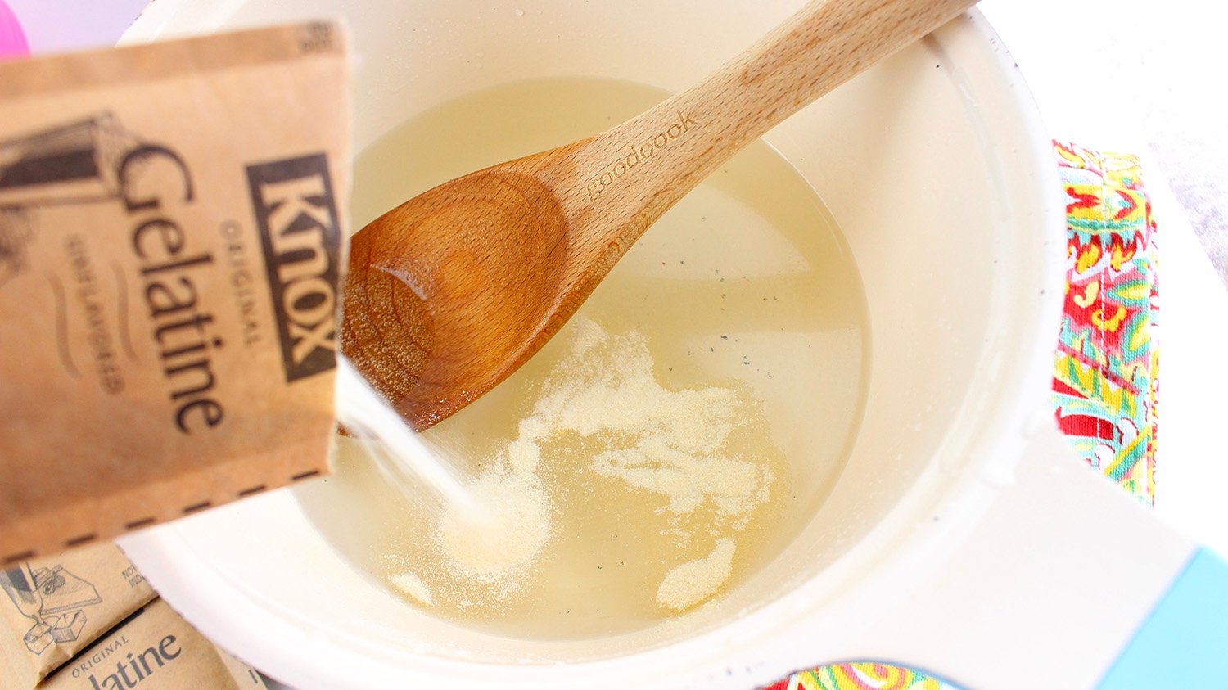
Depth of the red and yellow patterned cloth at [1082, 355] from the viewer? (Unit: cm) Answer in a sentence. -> Looking through the camera, the red and yellow patterned cloth at [1082, 355] is about 26 centimetres away.
